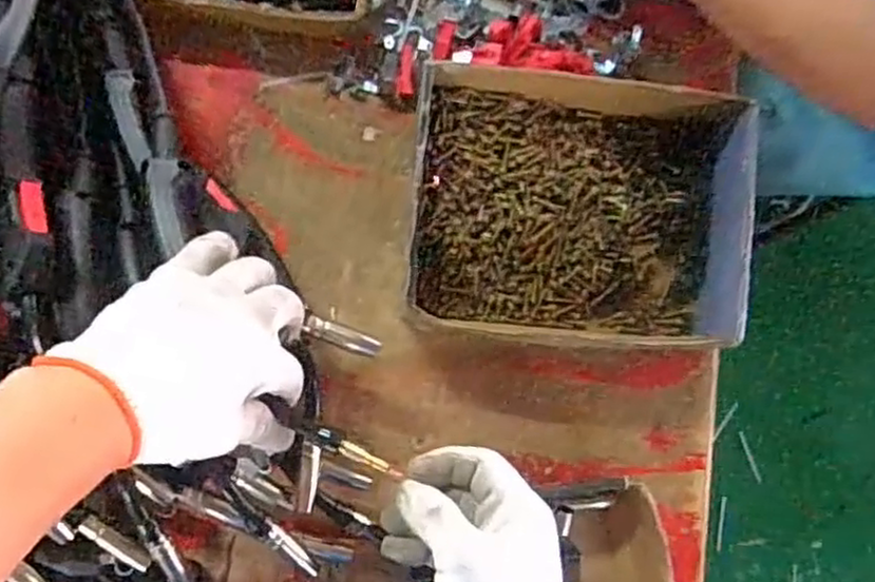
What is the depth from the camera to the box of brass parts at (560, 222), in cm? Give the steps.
Edge pixels: (415, 204), (753, 204)
Actual size parallel to the image plane ≈ 25.4 cm
Size in pixels = 753 - 415 = 338 px
Focal length ≈ 760 px
Distance from the camera = focal length · actual size / size in pixels = 760 · 25.4 / 338 = 57.1 cm
